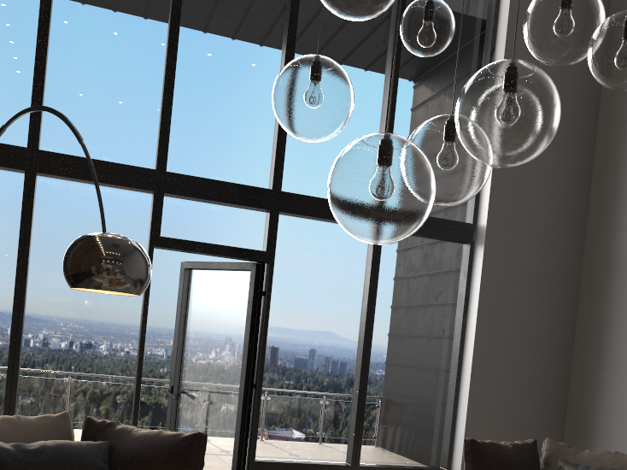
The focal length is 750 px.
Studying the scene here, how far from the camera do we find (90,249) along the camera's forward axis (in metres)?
2.70

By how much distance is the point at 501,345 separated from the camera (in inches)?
238

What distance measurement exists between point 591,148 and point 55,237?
14.3 feet

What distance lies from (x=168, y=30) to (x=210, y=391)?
268cm

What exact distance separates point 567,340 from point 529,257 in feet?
2.60

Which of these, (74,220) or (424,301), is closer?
(74,220)

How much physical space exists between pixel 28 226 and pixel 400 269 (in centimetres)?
281

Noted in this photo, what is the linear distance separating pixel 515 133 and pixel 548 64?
628 millimetres

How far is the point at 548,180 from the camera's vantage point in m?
6.33

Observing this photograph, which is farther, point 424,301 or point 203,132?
point 424,301

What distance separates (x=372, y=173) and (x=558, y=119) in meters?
0.48

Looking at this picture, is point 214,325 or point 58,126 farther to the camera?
point 214,325

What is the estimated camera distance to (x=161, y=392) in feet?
32.5

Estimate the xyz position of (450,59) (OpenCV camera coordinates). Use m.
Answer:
(1.13, -1.42, 6.47)

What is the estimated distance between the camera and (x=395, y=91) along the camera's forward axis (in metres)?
6.17

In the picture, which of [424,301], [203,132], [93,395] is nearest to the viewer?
[93,395]

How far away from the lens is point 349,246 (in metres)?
6.02

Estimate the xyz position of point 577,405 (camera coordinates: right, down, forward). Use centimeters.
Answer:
(220, 141, 605)

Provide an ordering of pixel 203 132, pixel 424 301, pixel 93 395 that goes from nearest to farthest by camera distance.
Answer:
pixel 93 395, pixel 203 132, pixel 424 301

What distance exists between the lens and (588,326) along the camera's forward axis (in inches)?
241

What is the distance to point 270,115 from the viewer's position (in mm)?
5946

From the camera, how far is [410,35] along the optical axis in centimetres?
235

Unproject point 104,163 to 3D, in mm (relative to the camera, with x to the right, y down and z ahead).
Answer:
(-1454, -481, 5425)
